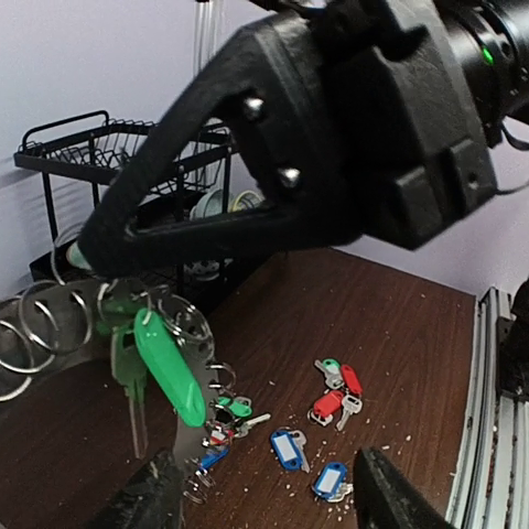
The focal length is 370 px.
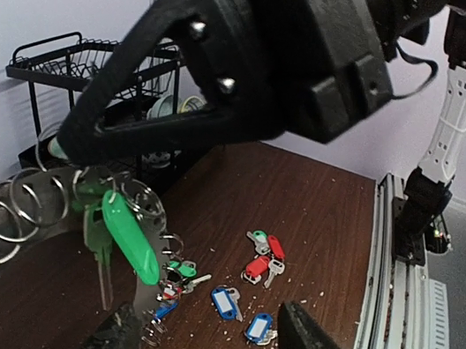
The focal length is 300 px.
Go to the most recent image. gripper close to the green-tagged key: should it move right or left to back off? right
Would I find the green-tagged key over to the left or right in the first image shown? left
